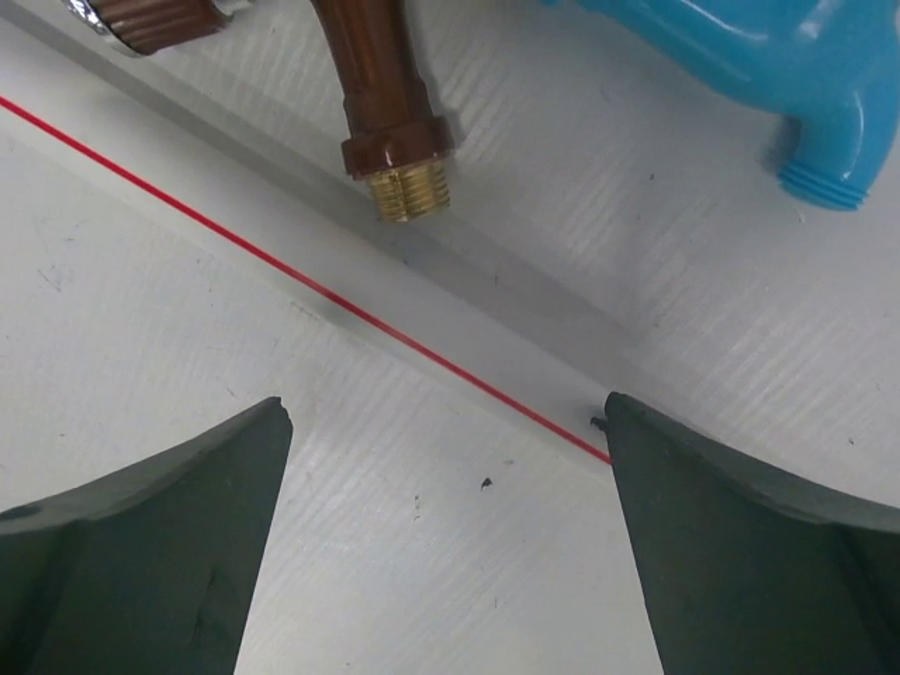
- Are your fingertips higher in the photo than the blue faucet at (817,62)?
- no
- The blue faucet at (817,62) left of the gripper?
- no
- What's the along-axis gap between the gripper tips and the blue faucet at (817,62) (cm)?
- roughly 3.8cm
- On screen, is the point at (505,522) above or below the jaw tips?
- below
